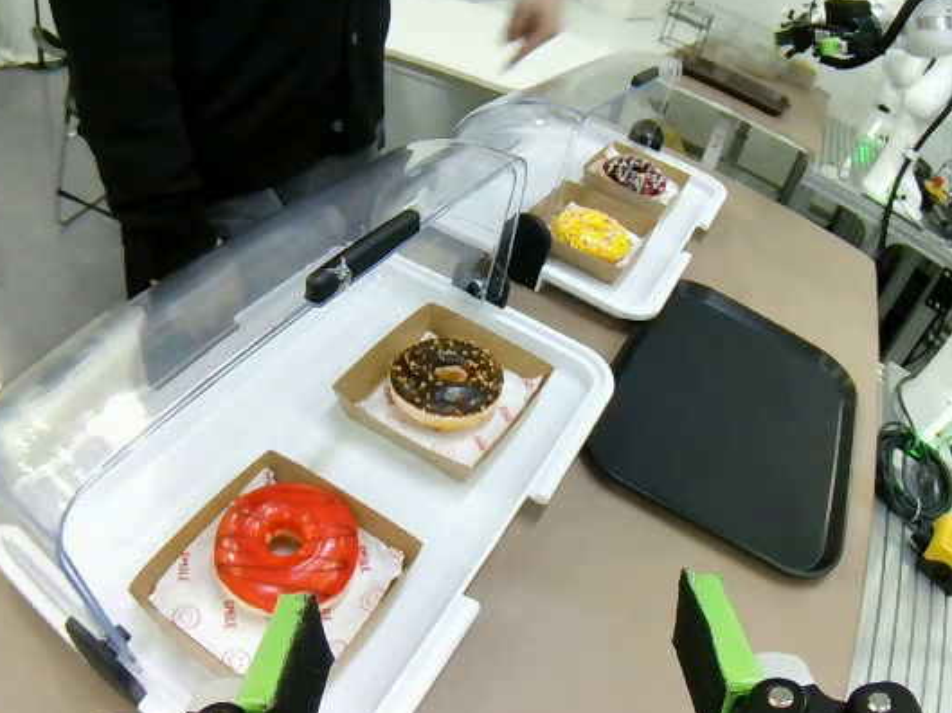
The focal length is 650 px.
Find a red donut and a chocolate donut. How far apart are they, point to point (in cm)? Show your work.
Red donut: pixel (310, 523), depth ~ 40.0 cm
Chocolate donut: pixel (447, 382), depth ~ 52.5 cm
Difference in the image plane ~ 12.7 cm
Depth difference = 52.5 - 40.0 = 12.5 cm
Total distance = sqrt(difference in the image plane**2 + depth difference**2) = sqrt(12.7**2 + 12.5**2) = 17.8 cm
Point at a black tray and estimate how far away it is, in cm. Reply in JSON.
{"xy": [726, 424], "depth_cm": 59.9}
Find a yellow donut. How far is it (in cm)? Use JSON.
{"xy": [585, 229], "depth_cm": 72.4}
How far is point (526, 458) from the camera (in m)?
0.517
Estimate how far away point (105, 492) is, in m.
0.422
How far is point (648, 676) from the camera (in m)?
0.417
